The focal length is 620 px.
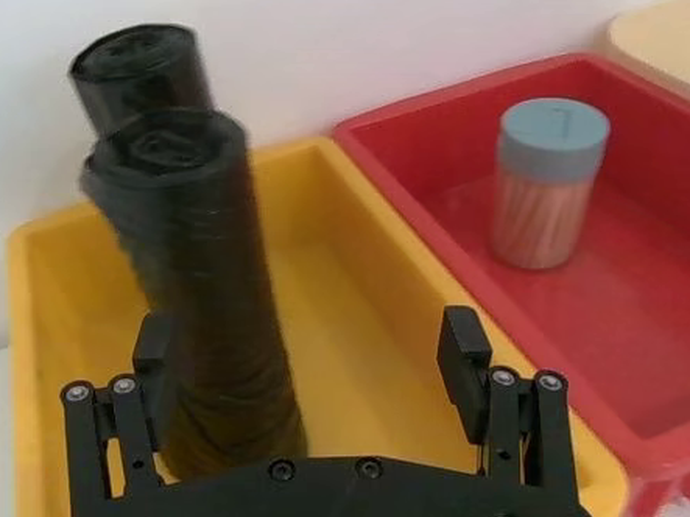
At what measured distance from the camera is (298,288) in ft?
1.213

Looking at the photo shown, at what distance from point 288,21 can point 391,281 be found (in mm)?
148

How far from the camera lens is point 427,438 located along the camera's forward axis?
29.0 cm

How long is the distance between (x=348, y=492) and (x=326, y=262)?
27.8 centimetres

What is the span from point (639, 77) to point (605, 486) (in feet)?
0.985

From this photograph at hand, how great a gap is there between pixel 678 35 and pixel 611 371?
0.922 ft

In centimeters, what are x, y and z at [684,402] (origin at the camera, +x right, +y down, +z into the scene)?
(16.0, 6.8, 30.1)

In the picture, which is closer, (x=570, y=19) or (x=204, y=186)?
(x=204, y=186)

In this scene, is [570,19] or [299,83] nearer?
[299,83]

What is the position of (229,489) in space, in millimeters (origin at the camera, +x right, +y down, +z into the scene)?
(-21, 43, 112)

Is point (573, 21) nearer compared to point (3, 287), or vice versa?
point (3, 287)

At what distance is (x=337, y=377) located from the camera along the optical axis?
31.8 centimetres

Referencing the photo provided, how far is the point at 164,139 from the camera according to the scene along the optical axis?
0.182 m

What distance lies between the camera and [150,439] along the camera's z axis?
13.9cm

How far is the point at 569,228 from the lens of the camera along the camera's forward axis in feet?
1.171

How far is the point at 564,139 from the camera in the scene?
324mm

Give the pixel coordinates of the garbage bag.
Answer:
(204,299)

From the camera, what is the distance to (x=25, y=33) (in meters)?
0.277
